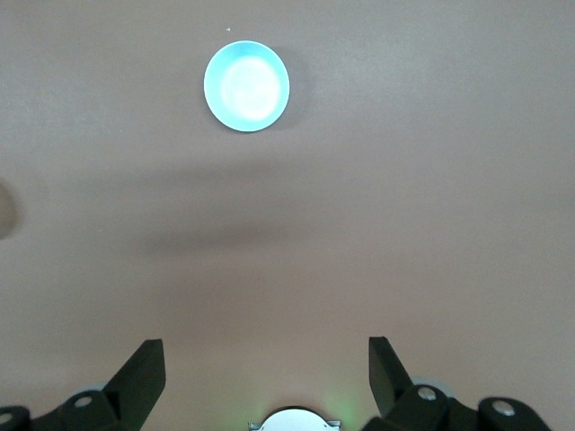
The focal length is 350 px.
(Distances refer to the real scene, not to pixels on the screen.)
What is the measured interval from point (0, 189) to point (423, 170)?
690mm

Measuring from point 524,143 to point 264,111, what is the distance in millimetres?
403

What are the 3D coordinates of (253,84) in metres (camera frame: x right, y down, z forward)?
(-0.054, -0.198, 0.519)

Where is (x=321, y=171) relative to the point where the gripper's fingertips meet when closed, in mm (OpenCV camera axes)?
(61, -131, 388)

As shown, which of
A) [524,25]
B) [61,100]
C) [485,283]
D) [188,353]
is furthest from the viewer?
[188,353]

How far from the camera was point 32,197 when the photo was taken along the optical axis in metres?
0.57

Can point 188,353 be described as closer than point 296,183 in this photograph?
No

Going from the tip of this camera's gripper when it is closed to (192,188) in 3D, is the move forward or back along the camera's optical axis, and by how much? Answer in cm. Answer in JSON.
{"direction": "forward", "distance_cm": 39.9}

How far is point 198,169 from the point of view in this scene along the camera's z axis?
55.5cm

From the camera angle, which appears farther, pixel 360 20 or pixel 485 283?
pixel 485 283

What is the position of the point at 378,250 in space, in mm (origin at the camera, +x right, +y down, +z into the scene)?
(149, 56, 583)

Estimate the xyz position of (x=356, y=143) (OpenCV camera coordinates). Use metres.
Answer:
(0.103, -0.115, 0.540)

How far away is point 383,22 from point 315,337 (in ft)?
1.71

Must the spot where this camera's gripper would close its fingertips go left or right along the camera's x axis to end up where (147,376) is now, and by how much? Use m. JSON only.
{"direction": "left", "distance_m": 0.043}

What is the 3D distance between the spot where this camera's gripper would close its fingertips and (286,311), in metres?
0.46

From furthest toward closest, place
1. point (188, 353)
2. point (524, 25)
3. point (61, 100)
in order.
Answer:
point (188, 353)
point (61, 100)
point (524, 25)

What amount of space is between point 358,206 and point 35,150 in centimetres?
52.6

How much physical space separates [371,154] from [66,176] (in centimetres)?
49.2

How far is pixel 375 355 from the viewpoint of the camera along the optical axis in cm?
13.5

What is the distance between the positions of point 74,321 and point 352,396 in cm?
53.5

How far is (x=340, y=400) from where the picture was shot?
66.0 cm

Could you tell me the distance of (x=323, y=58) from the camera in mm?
510

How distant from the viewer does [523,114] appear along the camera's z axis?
1.709ft

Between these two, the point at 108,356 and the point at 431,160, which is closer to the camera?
the point at 431,160

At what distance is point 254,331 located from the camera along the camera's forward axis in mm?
625

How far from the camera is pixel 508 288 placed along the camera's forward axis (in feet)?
1.96

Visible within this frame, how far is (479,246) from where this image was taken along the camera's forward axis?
1.895 feet
